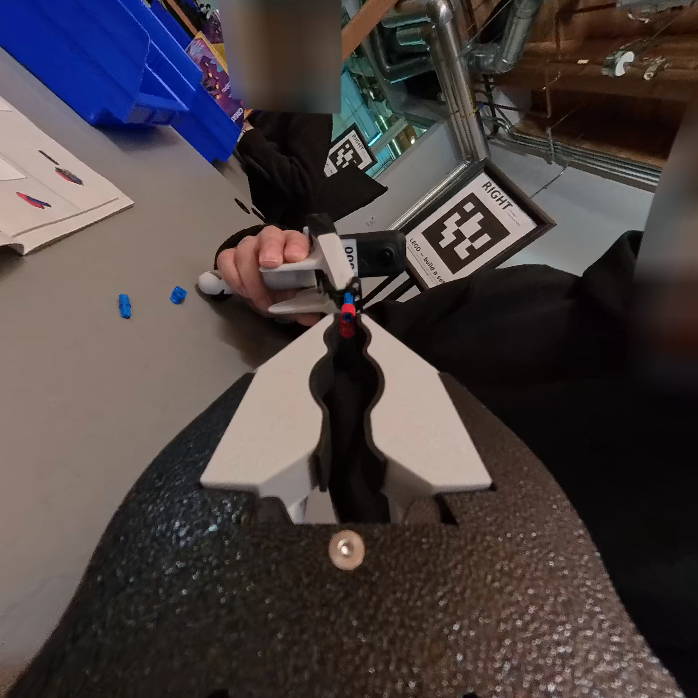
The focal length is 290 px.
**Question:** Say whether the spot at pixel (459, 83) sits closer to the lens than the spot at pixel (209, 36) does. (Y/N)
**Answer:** N

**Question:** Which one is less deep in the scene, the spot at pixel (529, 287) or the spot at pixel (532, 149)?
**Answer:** spot at pixel (529, 287)

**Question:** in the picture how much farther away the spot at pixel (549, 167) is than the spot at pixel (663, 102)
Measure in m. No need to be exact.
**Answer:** 0.9

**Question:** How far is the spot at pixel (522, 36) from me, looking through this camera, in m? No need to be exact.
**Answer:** 2.3

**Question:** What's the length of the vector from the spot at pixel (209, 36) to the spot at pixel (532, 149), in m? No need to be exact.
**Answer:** 3.9

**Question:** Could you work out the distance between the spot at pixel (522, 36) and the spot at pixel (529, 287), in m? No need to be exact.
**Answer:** 3.3

